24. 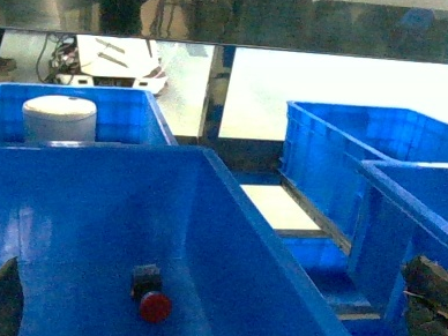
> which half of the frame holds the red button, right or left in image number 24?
left
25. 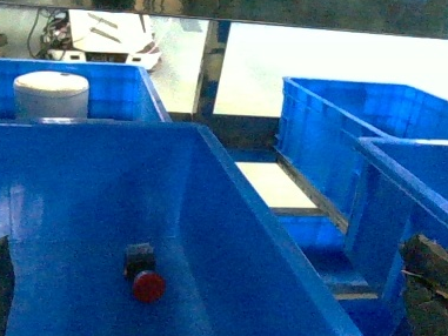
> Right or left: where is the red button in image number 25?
left
